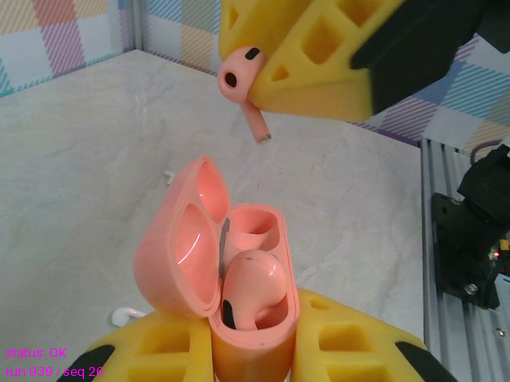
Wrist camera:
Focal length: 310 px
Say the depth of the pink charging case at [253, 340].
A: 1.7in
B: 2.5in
B
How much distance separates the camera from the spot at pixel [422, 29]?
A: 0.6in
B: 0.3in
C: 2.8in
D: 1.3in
C
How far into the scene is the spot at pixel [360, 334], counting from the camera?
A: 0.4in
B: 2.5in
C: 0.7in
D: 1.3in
B
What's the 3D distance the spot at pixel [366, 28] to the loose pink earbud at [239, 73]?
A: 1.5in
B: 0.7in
A
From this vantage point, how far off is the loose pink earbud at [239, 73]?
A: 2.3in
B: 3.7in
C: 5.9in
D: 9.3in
B
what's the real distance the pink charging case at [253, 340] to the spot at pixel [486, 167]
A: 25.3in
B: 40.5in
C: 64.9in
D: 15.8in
D
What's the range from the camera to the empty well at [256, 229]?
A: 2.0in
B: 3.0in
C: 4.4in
C
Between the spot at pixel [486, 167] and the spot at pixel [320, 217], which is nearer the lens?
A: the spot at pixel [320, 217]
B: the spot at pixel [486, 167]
B
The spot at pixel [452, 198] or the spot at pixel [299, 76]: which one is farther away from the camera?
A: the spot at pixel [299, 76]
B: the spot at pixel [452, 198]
B
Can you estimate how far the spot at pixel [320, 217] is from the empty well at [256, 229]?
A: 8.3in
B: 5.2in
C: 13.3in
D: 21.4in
C
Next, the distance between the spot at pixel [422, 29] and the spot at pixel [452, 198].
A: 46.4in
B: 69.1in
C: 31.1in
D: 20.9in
D
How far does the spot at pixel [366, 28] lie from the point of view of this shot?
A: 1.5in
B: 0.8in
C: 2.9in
C
